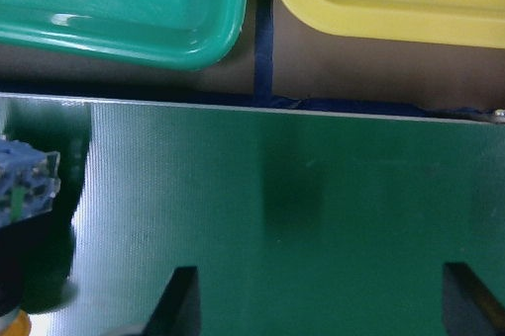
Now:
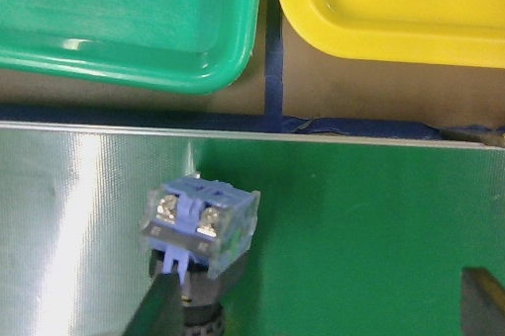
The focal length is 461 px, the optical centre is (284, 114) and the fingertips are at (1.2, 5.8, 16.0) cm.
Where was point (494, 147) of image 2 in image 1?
[485, 123]
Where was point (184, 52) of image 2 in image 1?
[173, 29]
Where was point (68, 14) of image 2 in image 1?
out of view
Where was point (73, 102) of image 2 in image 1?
[58, 78]
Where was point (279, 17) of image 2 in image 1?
out of view
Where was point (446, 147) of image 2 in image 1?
[436, 122]
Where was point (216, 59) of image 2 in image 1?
[205, 35]
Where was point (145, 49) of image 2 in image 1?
[132, 25]
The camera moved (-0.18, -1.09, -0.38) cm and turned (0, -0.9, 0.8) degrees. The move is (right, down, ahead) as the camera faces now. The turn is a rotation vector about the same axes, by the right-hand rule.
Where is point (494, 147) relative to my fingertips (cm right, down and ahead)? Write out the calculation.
In image 1: (485, 123)
Lens distortion: small
Corrected for the turn = (485, 123) rotated by (0, 0.9, -0.8) degrees = (494, 120)
Parallax in y = 120 - 147 = -27 px
Pixels from centre = 120 - 114 = 6 px
Depth = (focal length · move down - pixels from centre · move ahead) / parallax = (461 · (-1.09) - 6 · (-0.38)) / (-27) = (-502.49 - (-2.28)) / (-27) = -500.21 / (-27) = 18.5 cm
Right of the camera = (x - centre x) · depth / focal length = (494 - 284) · 18.5 / 461 = 8.4 cm
Down from the camera = (y - centre y) · depth / focal length = (147 - 114) · 18.5 / 461 = 1.3 cm
From the fingertips = (right, down, depth) - fingertips = (8.4, 1.3, 18.5) - (1.2, 5.8, 16.0) = (7.2, -4.5, 2.5) cm
Between the fingers? no
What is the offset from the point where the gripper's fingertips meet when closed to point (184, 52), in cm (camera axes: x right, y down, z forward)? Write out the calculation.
In image 1: (173, 29)
Lens distortion: small
Corrected for the turn = (173, 29) rotated by (0, 0.9, -0.8) degrees = (179, 31)
Parallax in y = 31 - 52 = -21 px
Pixels from centre = 31 - 114 = -83 px
Depth = (focal length · move down - pixels from centre · move ahead) / parallax = (461 · (-1.09) - (-83) · (-0.38)) / (-21) = (-502.49 - 31.54) / (-21) = -534.03 / (-21) = 25.4 cm
Right of the camera = (x - centre x) · depth / focal length = (184 - 284) · 25.4 / 461 = -5.5 cm
Down from the camera = (y - centre y) · depth / focal length = (52 - 114) · 25.4 / 461 = -3.4 cm
From the fingertips = (right, down, depth) - fingertips = (-5.5, -3.4, 25.4) - (1.2, 5.8, 16.0) = (-6.7, -9.2, 9.4) cm
Between the fingers? no
